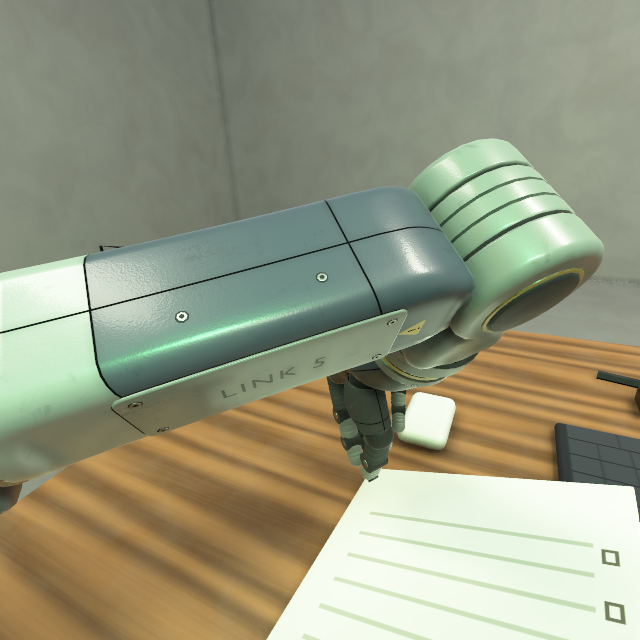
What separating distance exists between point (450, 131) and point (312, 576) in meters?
3.854

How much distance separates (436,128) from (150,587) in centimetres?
392.3

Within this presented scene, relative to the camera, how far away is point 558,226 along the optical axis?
14.3 centimetres

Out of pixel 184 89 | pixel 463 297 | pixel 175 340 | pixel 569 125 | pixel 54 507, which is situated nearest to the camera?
pixel 175 340

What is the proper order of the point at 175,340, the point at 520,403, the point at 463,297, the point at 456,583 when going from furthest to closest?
the point at 520,403, the point at 456,583, the point at 463,297, the point at 175,340

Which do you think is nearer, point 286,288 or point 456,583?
point 286,288

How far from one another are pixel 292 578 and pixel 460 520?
0.549ft

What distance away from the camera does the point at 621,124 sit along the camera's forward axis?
3002 millimetres

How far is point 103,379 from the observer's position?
112 mm

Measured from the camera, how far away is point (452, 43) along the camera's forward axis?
3.265 meters

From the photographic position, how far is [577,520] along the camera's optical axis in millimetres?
329

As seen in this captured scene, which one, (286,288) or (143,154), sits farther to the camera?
(143,154)

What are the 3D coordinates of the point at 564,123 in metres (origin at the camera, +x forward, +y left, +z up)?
(3.147, -1.939, 1.558)

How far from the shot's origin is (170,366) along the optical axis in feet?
0.381

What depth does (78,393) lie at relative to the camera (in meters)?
0.110

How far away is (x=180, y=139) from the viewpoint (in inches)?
154.07

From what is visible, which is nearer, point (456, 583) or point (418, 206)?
point (418, 206)

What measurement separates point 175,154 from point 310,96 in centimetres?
144.6

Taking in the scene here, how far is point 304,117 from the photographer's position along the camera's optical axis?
402.7 centimetres

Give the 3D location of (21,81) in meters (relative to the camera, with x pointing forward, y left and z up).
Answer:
(2.645, 1.990, 1.590)

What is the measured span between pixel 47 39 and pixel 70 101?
379 mm

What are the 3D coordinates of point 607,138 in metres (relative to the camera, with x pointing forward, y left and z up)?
(3.068, -2.222, 1.403)

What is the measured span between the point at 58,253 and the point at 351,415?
342.0 cm
